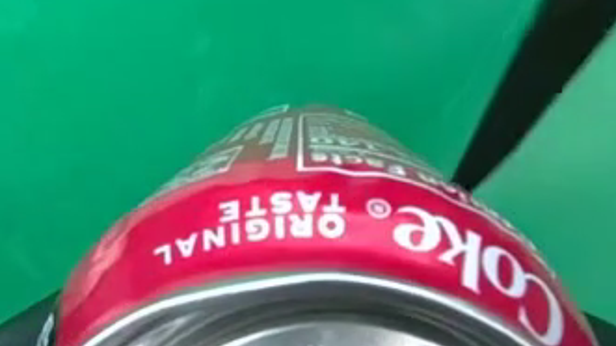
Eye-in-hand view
Please find the distance between the Coke can and the gripper's fingertips.
52 millimeters
